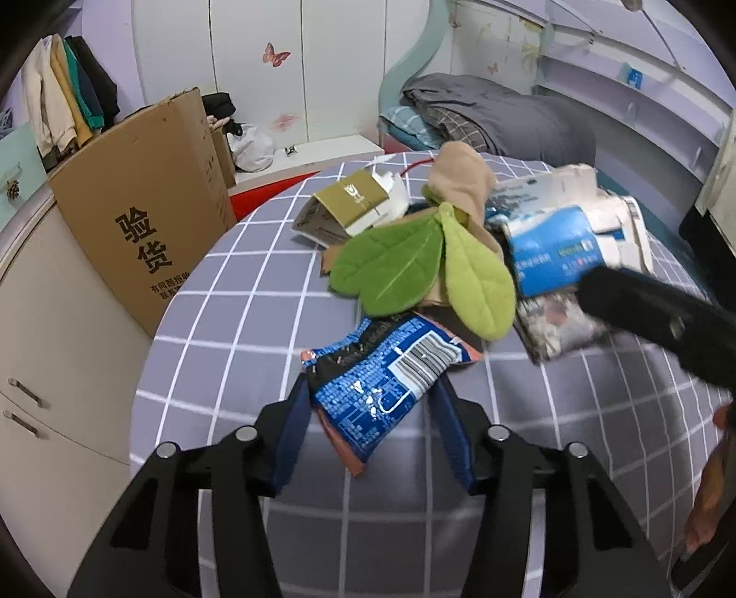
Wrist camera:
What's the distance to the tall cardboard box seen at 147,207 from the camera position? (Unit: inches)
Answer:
20.4
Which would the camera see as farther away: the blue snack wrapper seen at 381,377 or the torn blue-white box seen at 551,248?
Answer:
torn blue-white box
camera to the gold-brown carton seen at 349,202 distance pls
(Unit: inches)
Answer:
6.3
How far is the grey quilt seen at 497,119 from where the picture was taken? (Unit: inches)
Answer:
30.6
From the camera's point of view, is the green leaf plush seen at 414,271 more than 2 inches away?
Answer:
yes
